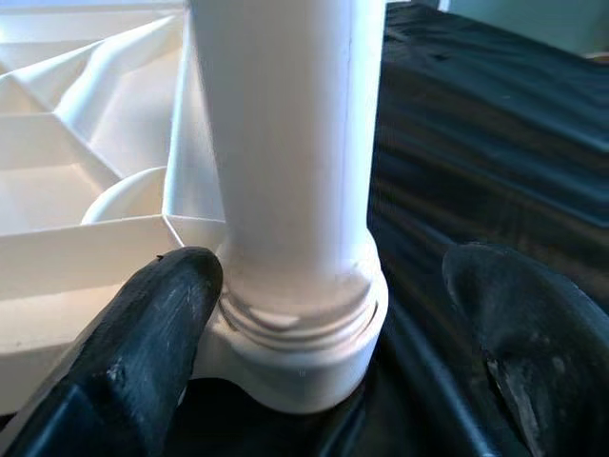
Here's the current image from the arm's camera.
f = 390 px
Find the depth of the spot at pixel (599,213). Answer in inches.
Around 8.3 in.
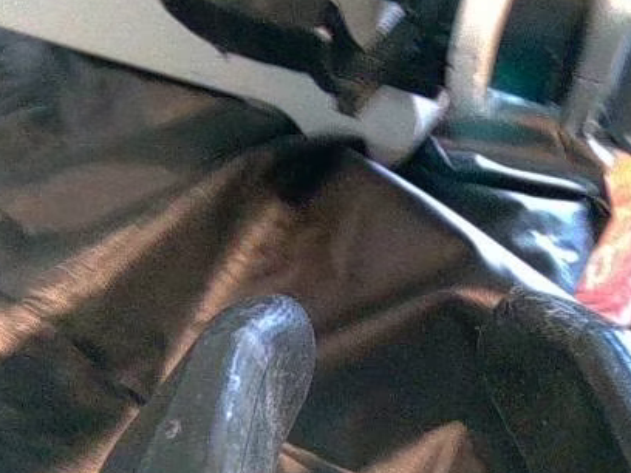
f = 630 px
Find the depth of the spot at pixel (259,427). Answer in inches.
Around 2.8 in.
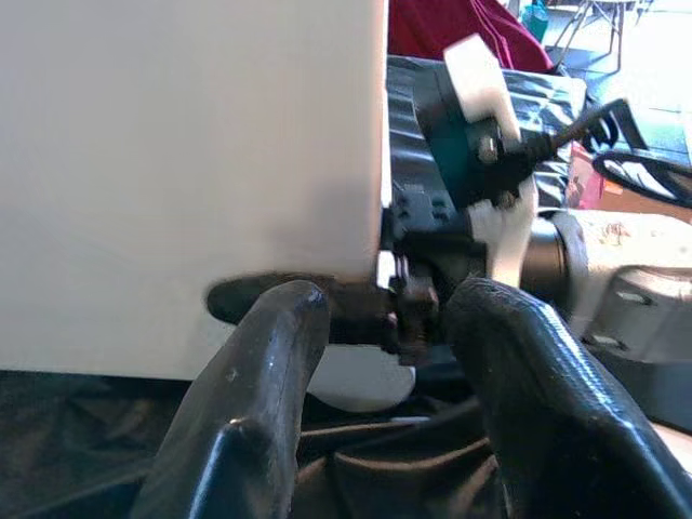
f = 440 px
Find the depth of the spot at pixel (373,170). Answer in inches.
Around 5.5 in.
